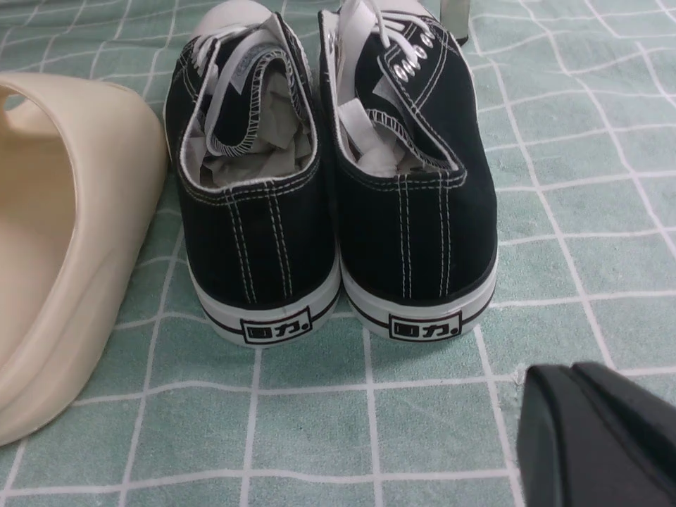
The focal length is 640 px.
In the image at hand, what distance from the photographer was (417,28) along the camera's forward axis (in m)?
0.259

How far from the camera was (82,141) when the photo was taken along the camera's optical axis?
30.2cm

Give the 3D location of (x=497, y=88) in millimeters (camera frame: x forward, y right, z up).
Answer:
(422, 103, 107)

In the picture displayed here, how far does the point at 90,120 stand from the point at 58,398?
14.1 centimetres

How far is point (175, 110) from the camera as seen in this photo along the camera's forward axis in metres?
0.281

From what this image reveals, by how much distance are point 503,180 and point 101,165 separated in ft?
0.689

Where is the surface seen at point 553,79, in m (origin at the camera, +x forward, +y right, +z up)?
(0.425, 0.139, 0.113)

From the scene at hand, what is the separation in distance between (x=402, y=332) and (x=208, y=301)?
3.19 inches

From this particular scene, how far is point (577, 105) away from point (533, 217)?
112mm

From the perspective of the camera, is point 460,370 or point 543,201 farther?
point 543,201

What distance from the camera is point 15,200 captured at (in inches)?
13.52

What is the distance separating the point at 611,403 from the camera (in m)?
0.096

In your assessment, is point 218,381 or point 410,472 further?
point 218,381

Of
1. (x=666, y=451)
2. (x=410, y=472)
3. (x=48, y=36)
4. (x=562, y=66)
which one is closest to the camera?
(x=666, y=451)

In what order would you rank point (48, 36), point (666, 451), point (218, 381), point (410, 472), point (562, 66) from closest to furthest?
point (666, 451), point (410, 472), point (218, 381), point (562, 66), point (48, 36)

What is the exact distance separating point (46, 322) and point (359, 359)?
0.128m

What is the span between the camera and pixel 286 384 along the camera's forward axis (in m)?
0.263

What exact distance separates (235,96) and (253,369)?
4.62 inches

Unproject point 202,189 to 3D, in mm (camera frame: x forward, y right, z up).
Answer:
(222, -47, 22)

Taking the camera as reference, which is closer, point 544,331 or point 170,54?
point 544,331

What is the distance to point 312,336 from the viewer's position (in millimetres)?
281

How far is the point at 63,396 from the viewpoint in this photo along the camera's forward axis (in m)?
0.258

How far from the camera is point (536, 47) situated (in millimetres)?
459
